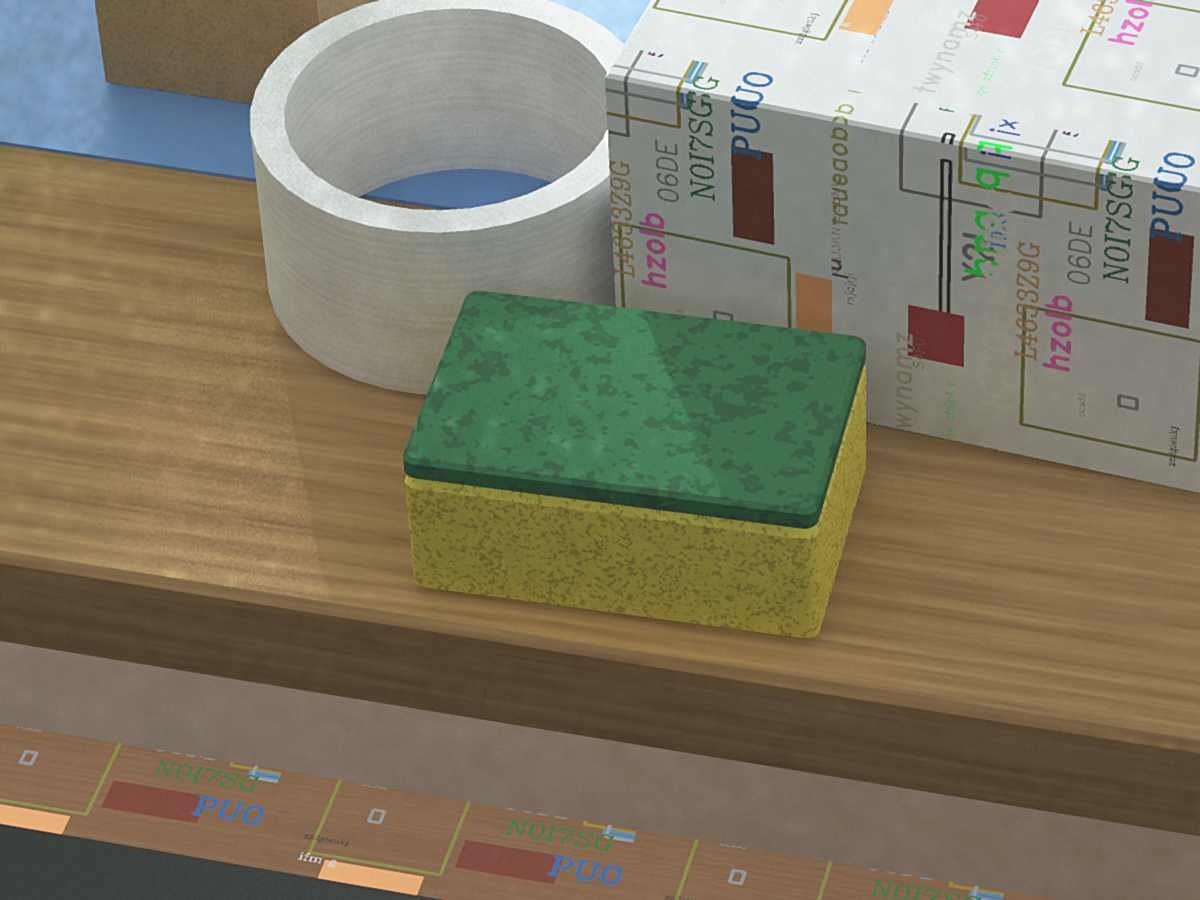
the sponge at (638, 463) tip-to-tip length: 101 mm
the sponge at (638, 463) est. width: 69 mm
